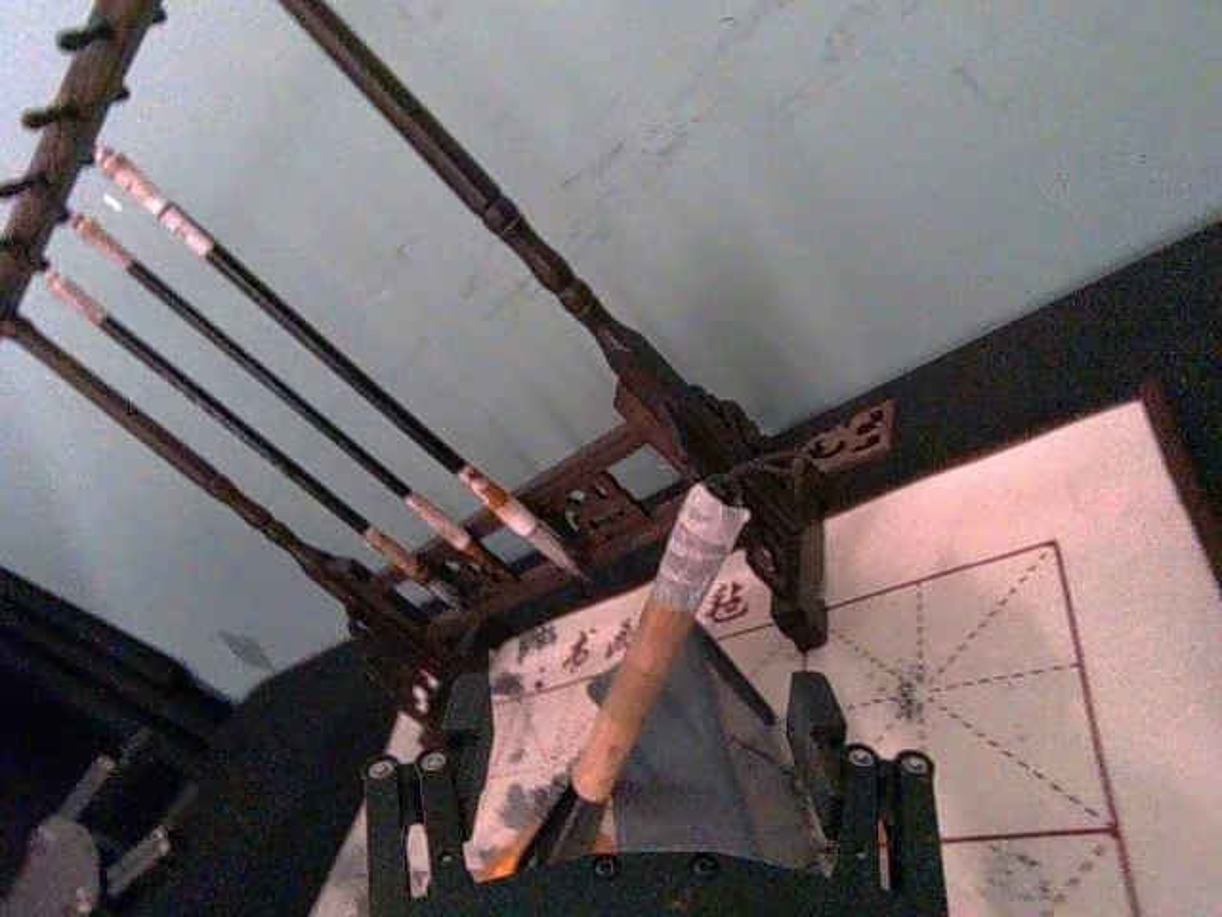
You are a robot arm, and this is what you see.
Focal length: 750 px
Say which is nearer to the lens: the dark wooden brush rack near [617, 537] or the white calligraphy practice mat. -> white calligraphy practice mat
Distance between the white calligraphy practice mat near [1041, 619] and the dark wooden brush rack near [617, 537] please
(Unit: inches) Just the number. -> 7.1
